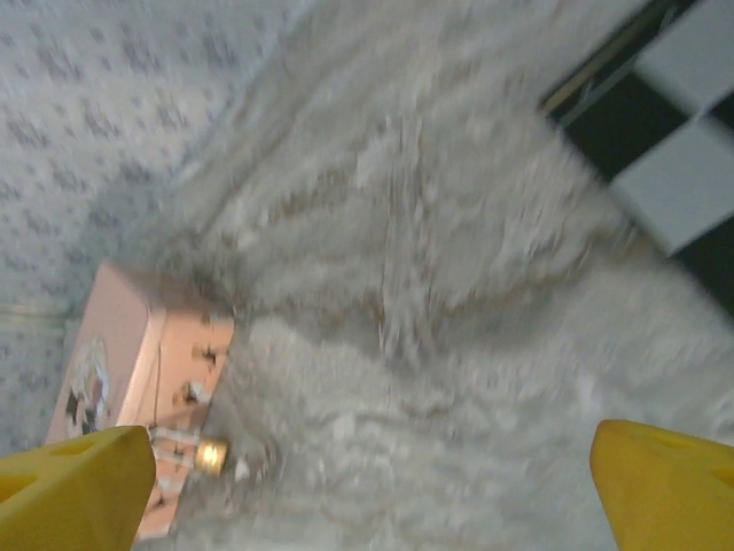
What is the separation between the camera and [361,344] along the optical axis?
0.327m

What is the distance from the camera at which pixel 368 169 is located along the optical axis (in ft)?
1.179

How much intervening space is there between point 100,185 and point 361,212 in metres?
0.494

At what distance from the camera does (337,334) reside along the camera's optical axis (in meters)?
0.346

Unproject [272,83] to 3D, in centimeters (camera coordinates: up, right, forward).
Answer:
(21.3, -10.6, 49.3)

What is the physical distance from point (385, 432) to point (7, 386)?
816 millimetres

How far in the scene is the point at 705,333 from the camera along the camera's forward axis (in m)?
0.192

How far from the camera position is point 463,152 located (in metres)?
0.300

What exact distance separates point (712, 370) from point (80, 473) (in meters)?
0.225

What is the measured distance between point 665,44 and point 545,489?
21.2 cm

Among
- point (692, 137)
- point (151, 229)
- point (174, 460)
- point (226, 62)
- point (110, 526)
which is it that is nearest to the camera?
point (110, 526)

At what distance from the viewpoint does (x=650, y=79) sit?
0.189m

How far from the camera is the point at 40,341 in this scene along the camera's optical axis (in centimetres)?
85.6

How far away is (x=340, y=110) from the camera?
1.315 ft

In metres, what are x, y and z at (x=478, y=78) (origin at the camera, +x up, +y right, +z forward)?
(0.134, 0.075, 0.303)

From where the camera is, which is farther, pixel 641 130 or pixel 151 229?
pixel 151 229

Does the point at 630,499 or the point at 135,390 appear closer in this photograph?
the point at 630,499

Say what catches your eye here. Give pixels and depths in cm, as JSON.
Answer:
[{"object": "padlock", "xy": [209, 455], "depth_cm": 39.9}, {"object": "black-and-white checkered board", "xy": [677, 149], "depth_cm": 17.8}]
